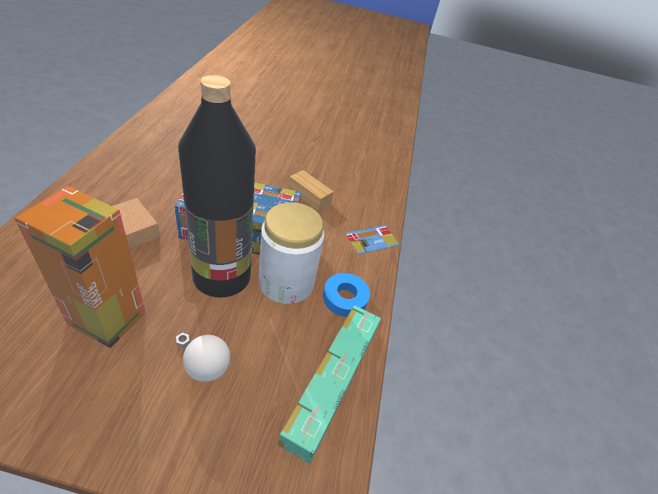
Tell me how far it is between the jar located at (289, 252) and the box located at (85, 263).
23.3 centimetres or so.
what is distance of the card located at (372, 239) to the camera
I'd estimate 76.8 centimetres.
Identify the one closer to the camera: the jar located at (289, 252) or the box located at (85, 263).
The nearer one is the box.
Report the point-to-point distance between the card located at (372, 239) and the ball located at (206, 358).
About 37.9 centimetres, straight-line.
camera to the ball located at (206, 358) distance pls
Somewhere near 49.9 centimetres.
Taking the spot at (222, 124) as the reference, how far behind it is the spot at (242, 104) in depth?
Estimated 58.3 centimetres.
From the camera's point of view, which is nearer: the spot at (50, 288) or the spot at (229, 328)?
That would be the spot at (50, 288).
